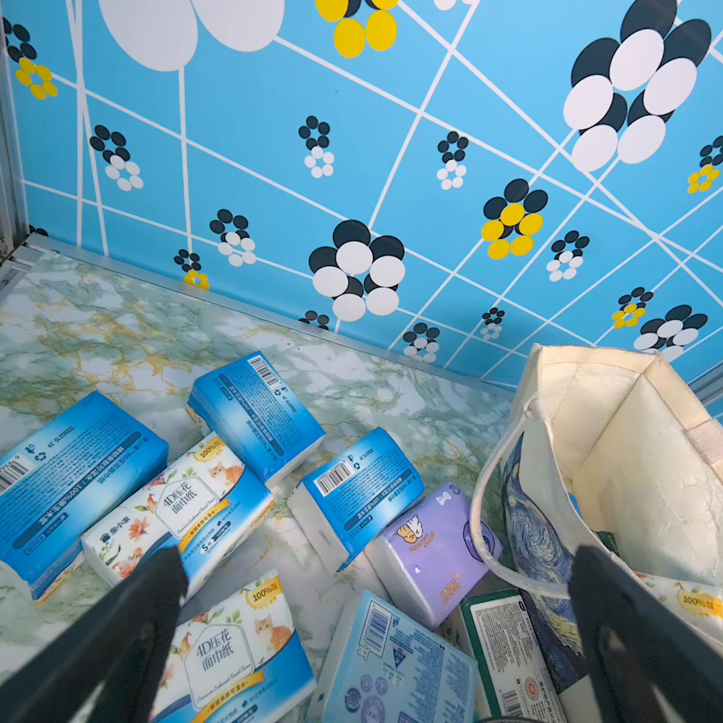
If this photo were mirrored horizontally, which would appear on the left, the dark green pack at [503, 651] or the white floral packs at [178, 507]?
The dark green pack.
In Hebrew reading order, which of the white floral packs at [178, 507] or the barcoded packs at [53, 476] would be read first?
The white floral packs.
Suppose the white pack at [692, 601] were carried across to the other side of the gripper. Would the gripper then be to the left of it, as the camera sees it?
No.
To move the white pack at [692, 601] off the picture by the shortest route, should it be slid left or right?
Right.
To centre the dark green pack at [503, 651] in view, should the wrist camera pan right or left?
Right.
Suppose the barcoded packs at [53, 476] is slid to the right in the camera's view while the gripper stays still. Relative to the gripper, is the barcoded packs at [53, 476] moving toward it or away from it?
Toward it.
